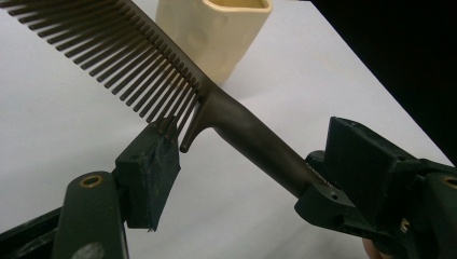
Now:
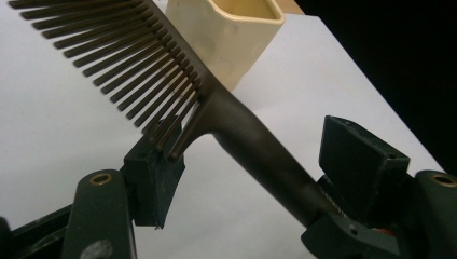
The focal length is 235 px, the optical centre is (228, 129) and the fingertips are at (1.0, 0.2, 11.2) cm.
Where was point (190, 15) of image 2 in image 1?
[181, 9]
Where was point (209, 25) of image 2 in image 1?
[200, 17]
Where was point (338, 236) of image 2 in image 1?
[323, 202]
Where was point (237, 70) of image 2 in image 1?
[230, 60]
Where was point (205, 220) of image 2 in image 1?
[206, 202]
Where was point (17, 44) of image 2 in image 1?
[18, 47]
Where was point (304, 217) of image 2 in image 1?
[295, 190]
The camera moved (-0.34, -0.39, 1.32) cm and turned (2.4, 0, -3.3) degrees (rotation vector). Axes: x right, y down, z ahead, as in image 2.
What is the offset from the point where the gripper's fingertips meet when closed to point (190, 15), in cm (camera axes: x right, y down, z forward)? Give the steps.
Same point in image 1: (181, 9)
Lens distortion: small
Corrected for the turn = (181, 9) rotated by (-2.4, 0, 3.3) degrees = (189, 19)
Shift in y = 19 − 15 = 4 px, too small to triangulate
Estimated depth ≈ 18.8 cm
Right of the camera = (x − centre x) × depth ÷ focal length = (190 − 228) × 18.8 ÷ 235 = -3.0 cm
Down from the camera = (y − centre y) × depth ÷ focal length = (15 − 129) × 18.8 ÷ 235 = -9.1 cm
Offset = (right, down, depth) − fingertips = (-3.0, -9.1, 18.8) − (1.0, 0.2, 11.2) = (-4.0, -9.3, 7.6) cm
Between the fingers? no
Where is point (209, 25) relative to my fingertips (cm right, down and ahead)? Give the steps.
Same point in image 1: (200, 17)
Lens distortion: small
Corrected for the turn = (200, 17) rotated by (-2.4, 0, 3.3) degrees = (207, 27)
Shift in x = 207 − 209 = -2 px, too small to triangulate
Estimated depth ≈ 17.6 cm
Right of the camera = (x − centre x) × depth ÷ focal length = (209 − 228) × 17.6 ÷ 235 = -1.4 cm
Down from the camera = (y − centre y) × depth ÷ focal length = (25 − 129) × 17.6 ÷ 235 = -7.8 cm
Offset = (right, down, depth) − fingertips = (-1.4, -7.8, 17.6) − (1.0, 0.2, 11.2) = (-2.4, -8.0, 6.4) cm
Between the fingers? no
